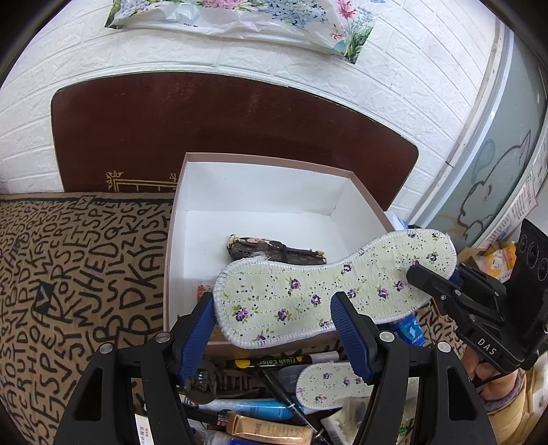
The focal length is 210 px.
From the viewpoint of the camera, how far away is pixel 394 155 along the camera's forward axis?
1.325 ft

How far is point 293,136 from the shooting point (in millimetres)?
359

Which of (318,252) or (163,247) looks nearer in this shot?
(163,247)

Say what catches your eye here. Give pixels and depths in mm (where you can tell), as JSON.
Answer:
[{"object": "open white box", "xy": [260, 204], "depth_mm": 392}, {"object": "floral insole", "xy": [328, 290]}, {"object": "dark patterned pouch", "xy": [274, 252], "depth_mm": 308}, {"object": "marker", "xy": [270, 361], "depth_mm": 223}, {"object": "lettered cloth", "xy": [68, 274]}, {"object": "dark brown board", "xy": [206, 137], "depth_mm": 333}]

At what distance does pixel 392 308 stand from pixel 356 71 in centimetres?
42.3

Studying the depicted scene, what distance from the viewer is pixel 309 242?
387 millimetres

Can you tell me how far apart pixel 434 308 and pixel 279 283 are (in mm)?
441

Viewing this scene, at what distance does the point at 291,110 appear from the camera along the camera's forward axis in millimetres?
321

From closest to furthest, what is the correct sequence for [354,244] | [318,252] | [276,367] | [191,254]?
[276,367], [191,254], [318,252], [354,244]

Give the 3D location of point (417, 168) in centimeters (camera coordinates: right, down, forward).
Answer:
(42.7, -21.8, 49.8)

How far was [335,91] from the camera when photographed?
1.078 feet

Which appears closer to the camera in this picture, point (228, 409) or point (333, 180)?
point (228, 409)

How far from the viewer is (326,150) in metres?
0.388

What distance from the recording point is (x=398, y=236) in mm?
171

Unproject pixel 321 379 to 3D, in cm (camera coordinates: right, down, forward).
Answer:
(5.0, 14.9, 18.9)

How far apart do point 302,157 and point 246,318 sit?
35.6 centimetres

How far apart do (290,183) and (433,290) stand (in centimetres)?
29.4

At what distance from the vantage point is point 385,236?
17.5 cm
